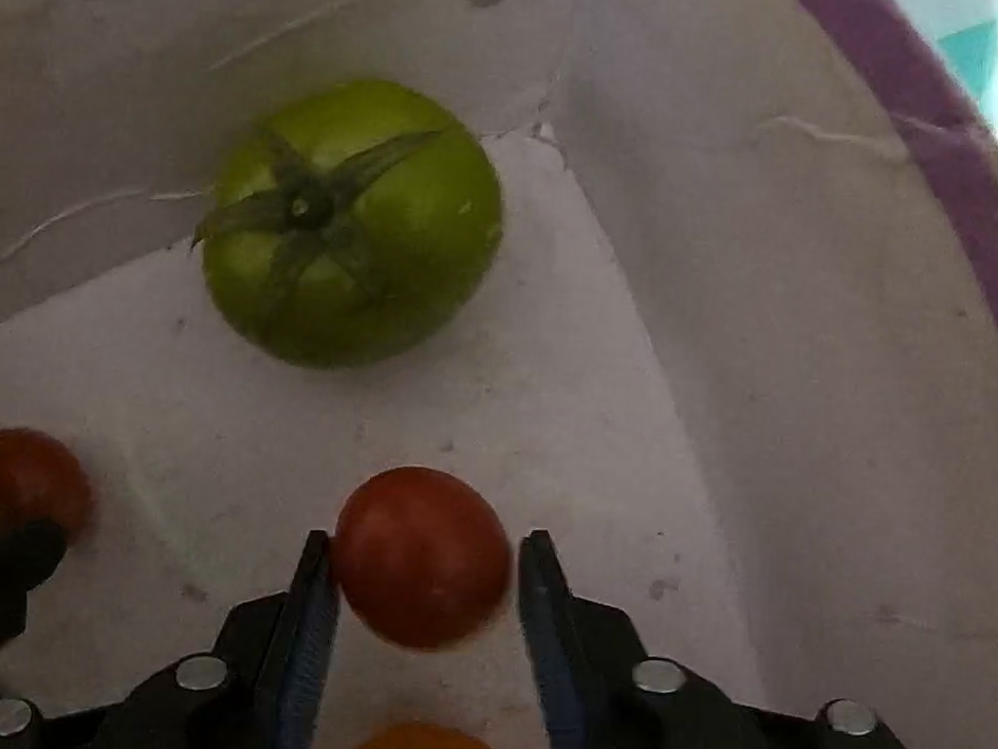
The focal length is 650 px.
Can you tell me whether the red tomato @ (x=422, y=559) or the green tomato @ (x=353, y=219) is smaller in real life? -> the red tomato
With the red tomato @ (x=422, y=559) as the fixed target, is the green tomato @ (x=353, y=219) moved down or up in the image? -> down
